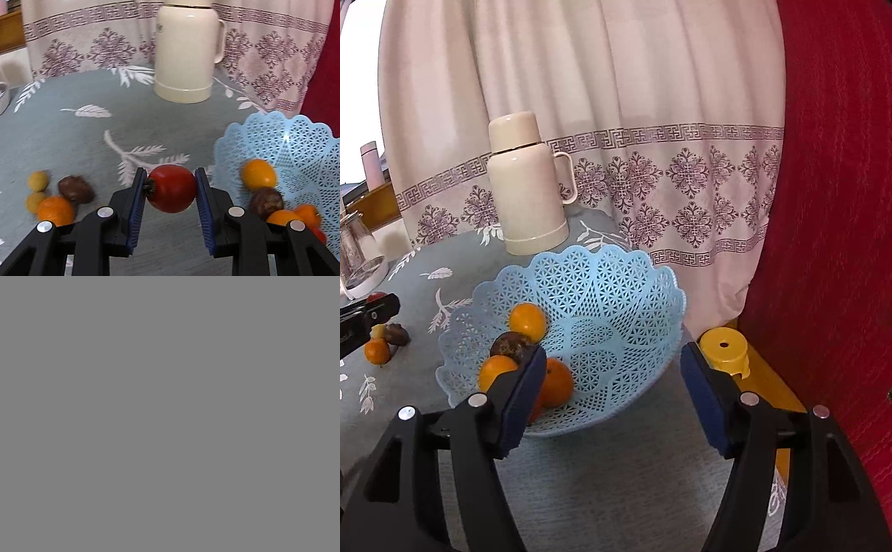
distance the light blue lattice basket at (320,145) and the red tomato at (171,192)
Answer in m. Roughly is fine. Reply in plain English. 0.25 metres or so.
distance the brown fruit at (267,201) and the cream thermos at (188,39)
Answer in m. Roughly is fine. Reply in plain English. 0.28 metres or so.
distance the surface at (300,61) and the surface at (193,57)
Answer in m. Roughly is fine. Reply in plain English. 0.69 metres or so.
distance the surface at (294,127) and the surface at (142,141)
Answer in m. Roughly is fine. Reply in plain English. 0.23 metres or so.
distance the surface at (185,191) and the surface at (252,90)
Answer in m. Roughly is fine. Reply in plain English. 0.78 metres or so.
